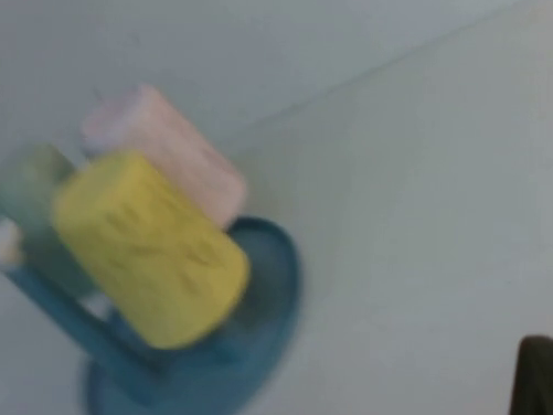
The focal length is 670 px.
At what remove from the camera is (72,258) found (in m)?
0.44

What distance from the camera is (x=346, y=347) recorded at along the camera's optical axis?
383mm

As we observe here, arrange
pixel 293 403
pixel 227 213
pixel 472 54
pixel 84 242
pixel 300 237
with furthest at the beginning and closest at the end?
pixel 472 54 → pixel 300 237 → pixel 227 213 → pixel 293 403 → pixel 84 242

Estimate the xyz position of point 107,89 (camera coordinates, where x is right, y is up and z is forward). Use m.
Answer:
(-0.152, 0.106, 0.609)

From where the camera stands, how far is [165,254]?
0.34 meters

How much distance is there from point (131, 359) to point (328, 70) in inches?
11.82

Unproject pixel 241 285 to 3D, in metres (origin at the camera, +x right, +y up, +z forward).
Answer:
(-0.020, -0.043, 0.372)

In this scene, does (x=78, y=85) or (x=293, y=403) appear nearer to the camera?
(x=293, y=403)

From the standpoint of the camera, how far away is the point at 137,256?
33.9cm

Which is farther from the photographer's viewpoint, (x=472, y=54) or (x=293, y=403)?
(x=472, y=54)

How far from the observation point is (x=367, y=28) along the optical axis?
56.0 cm

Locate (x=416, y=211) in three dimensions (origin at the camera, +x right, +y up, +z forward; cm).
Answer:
(9.0, -0.2, 42.8)

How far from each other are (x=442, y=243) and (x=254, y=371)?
13.7 cm

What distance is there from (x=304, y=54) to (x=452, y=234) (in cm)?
24.8

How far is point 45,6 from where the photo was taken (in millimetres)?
562

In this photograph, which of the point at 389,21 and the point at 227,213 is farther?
the point at 389,21

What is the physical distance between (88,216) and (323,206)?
0.647 ft

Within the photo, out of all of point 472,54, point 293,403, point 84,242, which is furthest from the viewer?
point 472,54

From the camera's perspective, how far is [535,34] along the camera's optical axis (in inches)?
19.54

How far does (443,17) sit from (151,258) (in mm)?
343

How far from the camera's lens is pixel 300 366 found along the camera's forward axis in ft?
1.29

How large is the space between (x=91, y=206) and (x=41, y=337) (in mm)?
290

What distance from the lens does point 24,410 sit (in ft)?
1.72
